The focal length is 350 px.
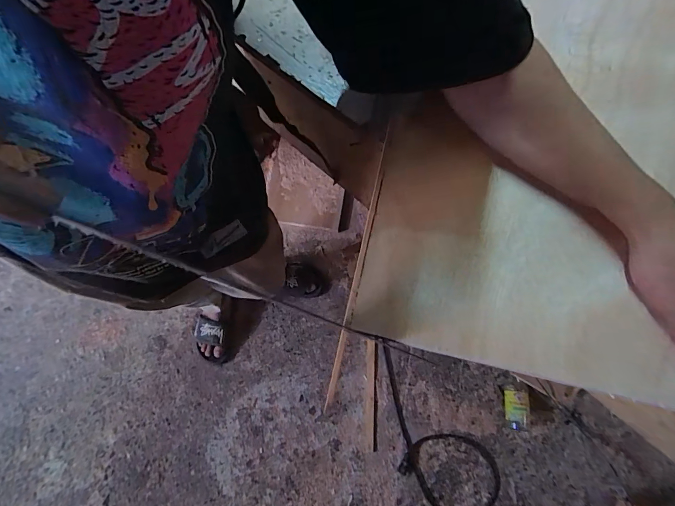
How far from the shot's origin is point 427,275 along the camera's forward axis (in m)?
0.29

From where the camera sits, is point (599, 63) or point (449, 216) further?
point (599, 63)

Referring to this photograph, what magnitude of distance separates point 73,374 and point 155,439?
300 millimetres

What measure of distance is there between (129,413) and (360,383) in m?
0.64

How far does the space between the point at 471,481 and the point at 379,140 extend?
985 mm

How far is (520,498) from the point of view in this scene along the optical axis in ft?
3.06

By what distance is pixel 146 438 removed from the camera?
0.95 metres

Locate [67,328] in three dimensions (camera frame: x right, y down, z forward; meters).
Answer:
(-0.788, 0.220, 1.024)

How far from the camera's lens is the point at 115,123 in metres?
0.18

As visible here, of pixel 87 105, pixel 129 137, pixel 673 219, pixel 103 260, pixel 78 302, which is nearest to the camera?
pixel 87 105

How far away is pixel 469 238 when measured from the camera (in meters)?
0.30

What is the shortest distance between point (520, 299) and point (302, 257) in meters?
0.85

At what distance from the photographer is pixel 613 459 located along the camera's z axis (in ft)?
3.16

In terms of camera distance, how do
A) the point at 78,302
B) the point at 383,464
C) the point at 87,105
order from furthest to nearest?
the point at 78,302, the point at 383,464, the point at 87,105

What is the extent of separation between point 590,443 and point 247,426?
950 millimetres

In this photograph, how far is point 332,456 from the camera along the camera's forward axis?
3.115 ft

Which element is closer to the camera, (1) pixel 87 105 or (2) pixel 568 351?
(1) pixel 87 105

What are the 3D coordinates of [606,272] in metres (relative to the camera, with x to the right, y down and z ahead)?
(0.223, 0.016, 0.290)

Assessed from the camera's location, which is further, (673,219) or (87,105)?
(673,219)

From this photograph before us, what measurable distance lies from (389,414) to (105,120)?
3.247 ft

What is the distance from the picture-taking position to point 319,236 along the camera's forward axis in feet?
3.68

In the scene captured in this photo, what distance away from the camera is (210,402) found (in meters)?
0.98

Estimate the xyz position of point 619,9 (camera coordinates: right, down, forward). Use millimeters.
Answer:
(311, -269, 387)
